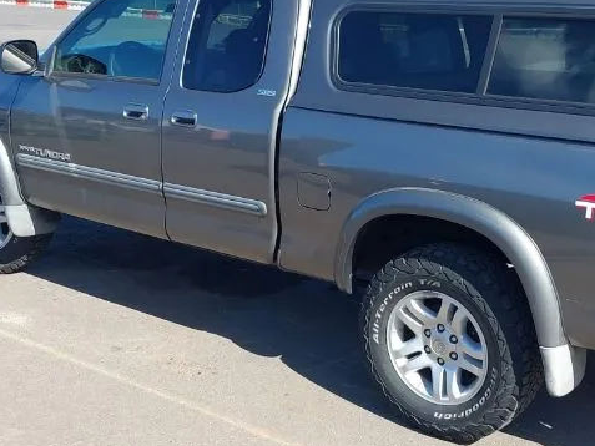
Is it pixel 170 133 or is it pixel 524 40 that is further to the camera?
pixel 170 133

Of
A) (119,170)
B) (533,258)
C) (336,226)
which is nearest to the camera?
(533,258)

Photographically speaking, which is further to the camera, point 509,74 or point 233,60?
point 233,60

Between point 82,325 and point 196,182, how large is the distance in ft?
3.80

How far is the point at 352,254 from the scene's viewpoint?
412 centimetres

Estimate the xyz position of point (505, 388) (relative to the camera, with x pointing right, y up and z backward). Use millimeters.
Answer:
(847, -673, -3686)

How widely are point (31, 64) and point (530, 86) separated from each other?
320 cm

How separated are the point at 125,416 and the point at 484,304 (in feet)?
5.43

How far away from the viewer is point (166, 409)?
421 centimetres

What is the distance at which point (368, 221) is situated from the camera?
12.9 feet

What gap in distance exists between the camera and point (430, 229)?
4023mm

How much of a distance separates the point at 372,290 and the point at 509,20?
1.32 m

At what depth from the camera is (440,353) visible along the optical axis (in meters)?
3.96

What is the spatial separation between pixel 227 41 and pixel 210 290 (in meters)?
1.77

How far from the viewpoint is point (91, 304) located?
5537 mm

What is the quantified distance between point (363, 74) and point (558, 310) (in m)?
1.39

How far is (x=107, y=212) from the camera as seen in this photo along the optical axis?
5201 millimetres

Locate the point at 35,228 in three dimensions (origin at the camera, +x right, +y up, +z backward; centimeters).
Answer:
(-158, -3, -574)

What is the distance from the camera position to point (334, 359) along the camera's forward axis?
478 cm

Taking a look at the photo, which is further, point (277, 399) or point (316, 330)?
point (316, 330)

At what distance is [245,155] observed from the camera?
4.39 meters

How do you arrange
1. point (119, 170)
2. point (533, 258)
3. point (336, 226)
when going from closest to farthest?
point (533, 258) → point (336, 226) → point (119, 170)

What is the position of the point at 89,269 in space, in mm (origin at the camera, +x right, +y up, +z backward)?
(-1362, -305, -6200)
